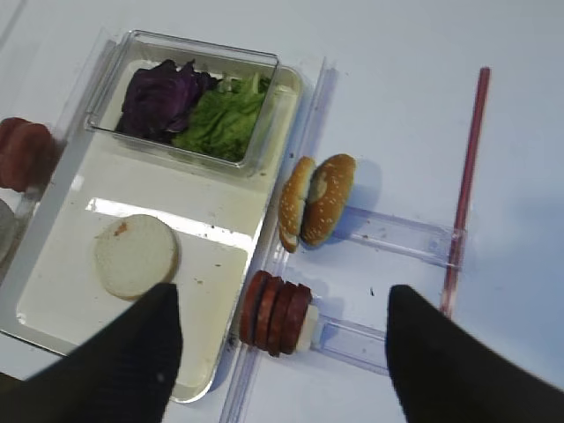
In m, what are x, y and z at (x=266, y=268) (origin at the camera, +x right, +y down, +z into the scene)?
(-0.018, 0.072, 0.441)

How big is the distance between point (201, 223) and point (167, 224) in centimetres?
3.9

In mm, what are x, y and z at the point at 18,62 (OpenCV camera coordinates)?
(-362, -185, 590)

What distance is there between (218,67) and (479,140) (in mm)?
308

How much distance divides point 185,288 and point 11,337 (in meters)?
0.18

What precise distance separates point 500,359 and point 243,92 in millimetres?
441

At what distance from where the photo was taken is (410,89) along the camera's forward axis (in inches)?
19.16

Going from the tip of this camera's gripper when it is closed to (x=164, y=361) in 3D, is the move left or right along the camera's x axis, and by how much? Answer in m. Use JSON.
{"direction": "left", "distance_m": 0.029}

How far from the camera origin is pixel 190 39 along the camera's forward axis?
55.7cm

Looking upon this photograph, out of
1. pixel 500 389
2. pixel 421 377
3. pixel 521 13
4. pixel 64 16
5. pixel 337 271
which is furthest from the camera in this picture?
pixel 64 16

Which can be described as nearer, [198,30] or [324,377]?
[324,377]

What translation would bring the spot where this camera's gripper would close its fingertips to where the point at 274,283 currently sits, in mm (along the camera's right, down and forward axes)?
(-9, 43, 266)

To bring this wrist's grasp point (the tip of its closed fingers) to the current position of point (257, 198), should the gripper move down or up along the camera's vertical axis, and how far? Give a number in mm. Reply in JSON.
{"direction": "up", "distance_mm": 32}

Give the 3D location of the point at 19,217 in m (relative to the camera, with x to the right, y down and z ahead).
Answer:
(-0.308, 0.022, 0.505)

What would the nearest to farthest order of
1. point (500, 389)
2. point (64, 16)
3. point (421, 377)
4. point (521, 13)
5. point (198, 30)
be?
point (500, 389) → point (421, 377) → point (521, 13) → point (198, 30) → point (64, 16)

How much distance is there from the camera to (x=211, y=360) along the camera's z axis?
0.42 meters

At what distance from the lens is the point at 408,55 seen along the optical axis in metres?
0.50

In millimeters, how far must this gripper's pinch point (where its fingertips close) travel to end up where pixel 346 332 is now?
316

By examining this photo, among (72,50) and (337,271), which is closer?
(337,271)

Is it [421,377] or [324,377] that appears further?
[324,377]

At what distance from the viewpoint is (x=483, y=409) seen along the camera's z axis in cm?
6.6

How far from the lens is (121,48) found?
0.55m

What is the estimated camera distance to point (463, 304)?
1.331 ft

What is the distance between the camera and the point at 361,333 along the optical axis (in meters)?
0.41

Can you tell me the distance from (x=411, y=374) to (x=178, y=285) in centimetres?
38.1

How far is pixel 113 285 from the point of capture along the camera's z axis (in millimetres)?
449

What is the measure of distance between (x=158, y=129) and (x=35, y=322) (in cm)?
24.4
